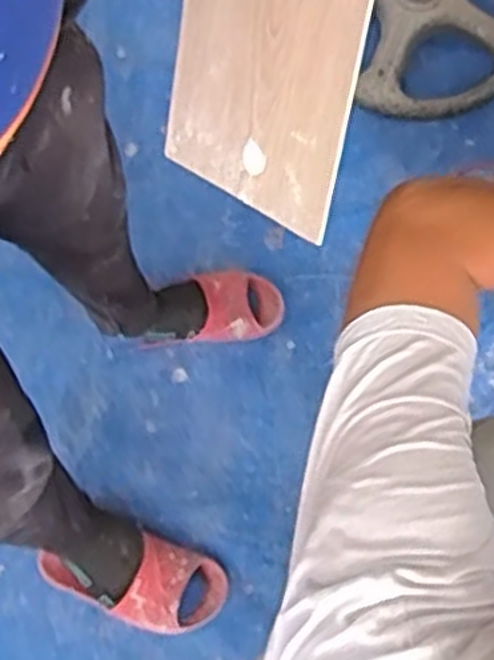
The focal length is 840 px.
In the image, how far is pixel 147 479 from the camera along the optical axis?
53.57 inches

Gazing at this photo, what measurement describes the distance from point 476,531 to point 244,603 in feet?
2.72

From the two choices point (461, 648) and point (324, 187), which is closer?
point (461, 648)

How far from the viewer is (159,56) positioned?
62.93 inches

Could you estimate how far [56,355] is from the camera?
142.7cm

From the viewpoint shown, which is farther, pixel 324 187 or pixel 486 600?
pixel 324 187

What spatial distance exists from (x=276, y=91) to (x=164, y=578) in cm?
85.8

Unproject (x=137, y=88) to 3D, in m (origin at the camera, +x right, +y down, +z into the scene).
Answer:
(-0.205, -0.450, 1.558)

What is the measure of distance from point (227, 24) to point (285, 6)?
65 millimetres

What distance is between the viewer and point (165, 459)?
1.37m

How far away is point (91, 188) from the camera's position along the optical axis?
0.93m

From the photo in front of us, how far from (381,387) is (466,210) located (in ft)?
0.49

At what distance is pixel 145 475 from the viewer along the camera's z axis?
136.0 centimetres

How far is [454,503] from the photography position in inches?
21.47

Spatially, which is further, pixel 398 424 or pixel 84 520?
pixel 84 520

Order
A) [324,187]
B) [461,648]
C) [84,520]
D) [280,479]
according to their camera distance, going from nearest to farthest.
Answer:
[461,648] < [324,187] < [84,520] < [280,479]

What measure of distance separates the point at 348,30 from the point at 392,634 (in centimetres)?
37.9

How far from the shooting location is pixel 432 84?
1.56m

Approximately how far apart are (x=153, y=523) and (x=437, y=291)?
839 millimetres

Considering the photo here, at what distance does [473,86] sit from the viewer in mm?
1551

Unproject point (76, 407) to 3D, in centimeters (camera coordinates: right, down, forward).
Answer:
(-26.1, 11.3, 140.8)

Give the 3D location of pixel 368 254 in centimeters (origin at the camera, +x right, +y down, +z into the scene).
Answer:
(9.2, -5.7, 63.2)

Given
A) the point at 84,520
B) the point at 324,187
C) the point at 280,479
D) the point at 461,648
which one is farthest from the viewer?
the point at 280,479
